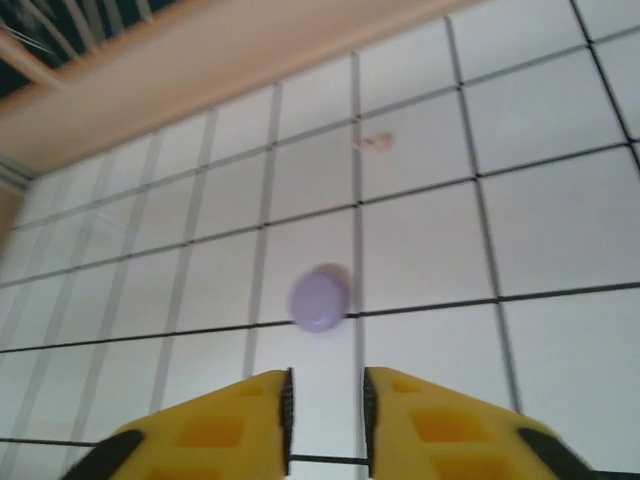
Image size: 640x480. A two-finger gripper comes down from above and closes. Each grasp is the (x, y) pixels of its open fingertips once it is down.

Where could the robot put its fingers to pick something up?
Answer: [[297, 341], [344, 267]]

